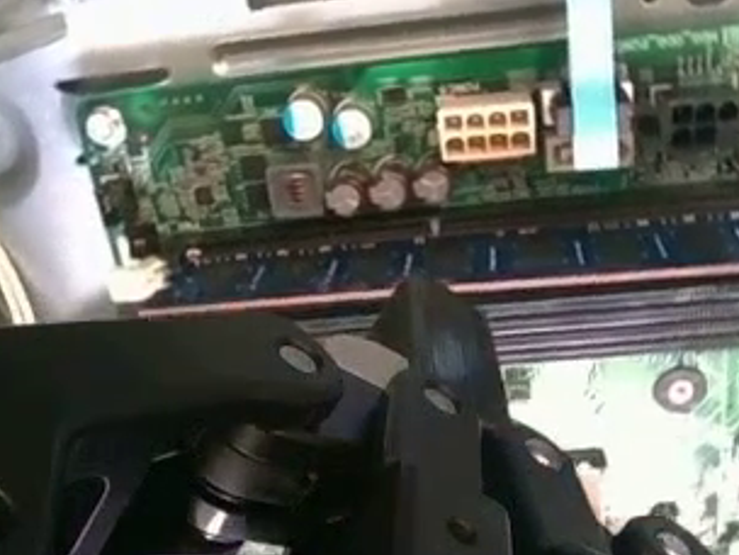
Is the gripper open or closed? The gripper looks closed, with its fingertips close together.
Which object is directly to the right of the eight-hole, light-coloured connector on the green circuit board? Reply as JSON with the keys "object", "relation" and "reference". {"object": "light blue strip", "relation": "right of", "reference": "eight-hole connector"}
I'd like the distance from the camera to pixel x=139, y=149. 207 millimetres
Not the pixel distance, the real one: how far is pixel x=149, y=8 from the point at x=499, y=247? 86 millimetres
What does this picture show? A black robotic gripper is reaching over a green computer circuit board with a long dark blue module, capacitors and connectors.
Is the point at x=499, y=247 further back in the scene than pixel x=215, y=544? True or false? True
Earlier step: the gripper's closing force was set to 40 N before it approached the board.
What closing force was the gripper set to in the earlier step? The closing force was set to 40 N.
